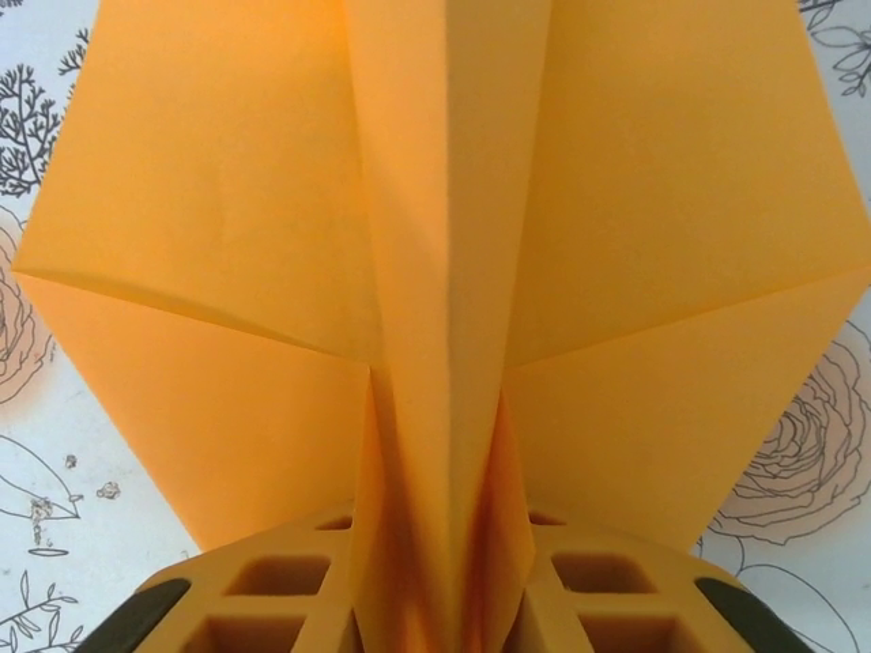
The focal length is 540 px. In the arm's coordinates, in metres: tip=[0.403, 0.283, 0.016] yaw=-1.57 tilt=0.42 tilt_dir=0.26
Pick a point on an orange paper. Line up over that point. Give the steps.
Orange paper: at (376, 218)
Going straight down, the gripper lands at: (440, 520)
Error right in the image ~ -0.009 m
Error up in the image ~ 0.051 m
Image right, in the arm's axes = (cos(yaw), sin(yaw)) = (cos(-1.57), sin(-1.57)) = (0.001, -1.000)
Image up, in the arm's axes = (-sin(yaw), cos(yaw)) = (1.000, 0.001)
Move = error right * image right + error up * image up = -0.009 * (0.001, -1.000) + 0.051 * (1.000, 0.001) = (0.051, 0.009) m
New position = tip + move = (0.403, 0.283) + (0.051, 0.009) = (0.454, 0.292) m
Distance to move = sqrt(0.051**2 + 0.009**2) = 0.052 m
Lined up before the move (within 0.02 m)? 0.052 >= 0.02, so no
